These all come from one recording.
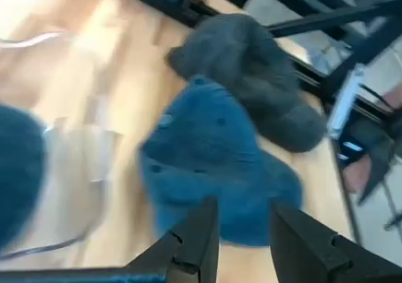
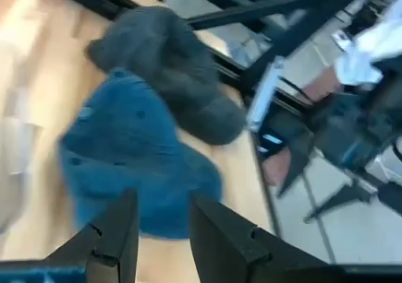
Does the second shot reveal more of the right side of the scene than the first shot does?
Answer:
Yes.
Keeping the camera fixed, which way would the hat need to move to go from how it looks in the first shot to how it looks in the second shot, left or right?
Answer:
Left.
